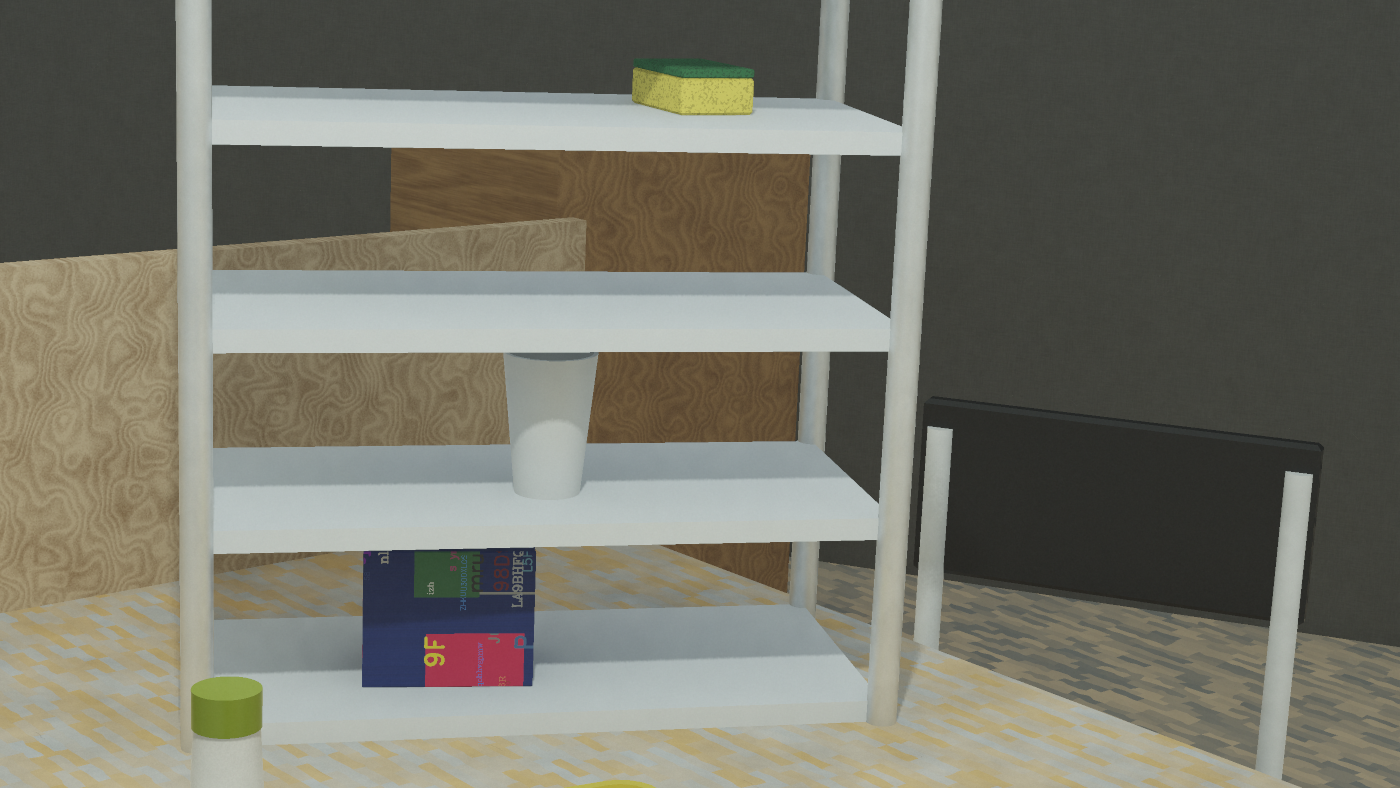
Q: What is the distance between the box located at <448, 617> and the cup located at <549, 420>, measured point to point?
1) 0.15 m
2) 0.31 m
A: 1)
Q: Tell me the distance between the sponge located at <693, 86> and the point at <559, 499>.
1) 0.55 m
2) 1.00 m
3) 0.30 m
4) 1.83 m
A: 3)
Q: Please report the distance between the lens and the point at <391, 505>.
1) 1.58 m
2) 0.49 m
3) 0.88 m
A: 1)
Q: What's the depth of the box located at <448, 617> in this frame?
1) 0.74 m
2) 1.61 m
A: 2)
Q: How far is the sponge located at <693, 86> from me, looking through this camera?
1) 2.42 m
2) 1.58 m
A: 2)
